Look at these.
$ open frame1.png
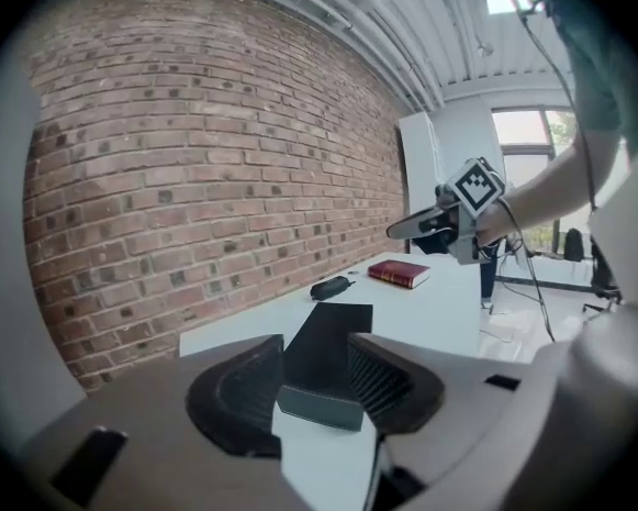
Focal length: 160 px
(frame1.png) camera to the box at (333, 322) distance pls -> 11.2in
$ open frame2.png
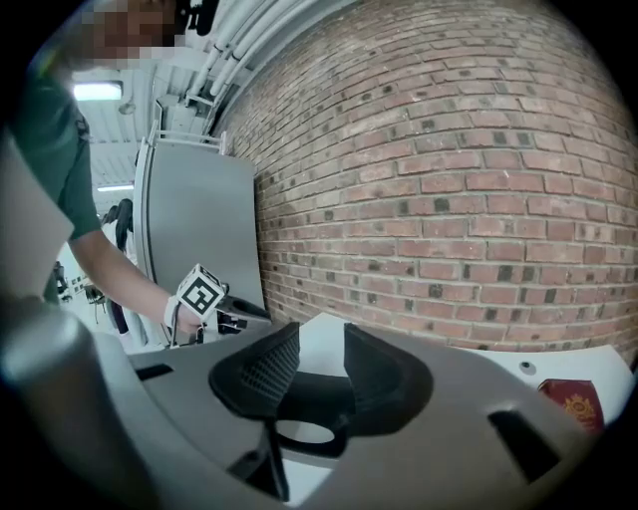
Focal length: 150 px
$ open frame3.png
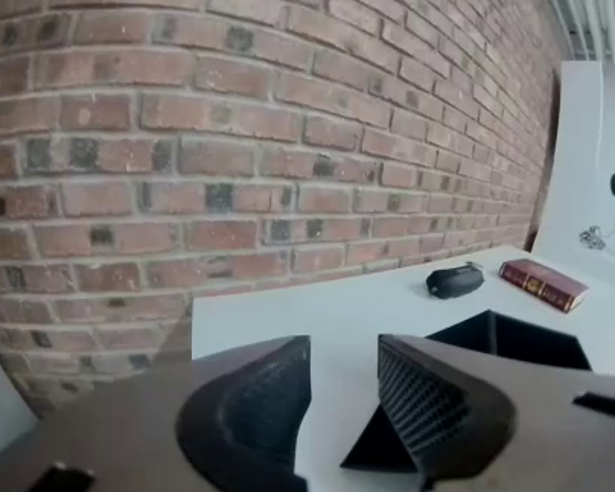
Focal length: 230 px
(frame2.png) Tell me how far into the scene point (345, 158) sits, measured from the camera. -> 18.7in
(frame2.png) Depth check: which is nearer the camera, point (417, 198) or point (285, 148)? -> point (417, 198)
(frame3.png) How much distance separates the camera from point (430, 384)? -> 2.8in
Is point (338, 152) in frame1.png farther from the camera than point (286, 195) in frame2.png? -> yep
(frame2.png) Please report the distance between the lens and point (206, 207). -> 21.7in
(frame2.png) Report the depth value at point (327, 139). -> 19.8in
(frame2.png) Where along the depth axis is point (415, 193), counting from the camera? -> 14.3in
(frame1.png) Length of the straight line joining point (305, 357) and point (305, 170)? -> 26.7in
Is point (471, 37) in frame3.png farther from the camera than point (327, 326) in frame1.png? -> yep
